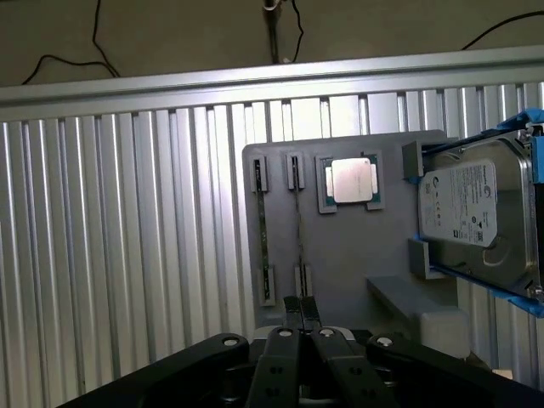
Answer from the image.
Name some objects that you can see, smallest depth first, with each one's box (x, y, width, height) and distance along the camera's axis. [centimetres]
- silver CPU processor: [418, 132, 123, 166], 23.3 cm
- gray plastic tray: [243, 131, 213, 199], 33.6 cm

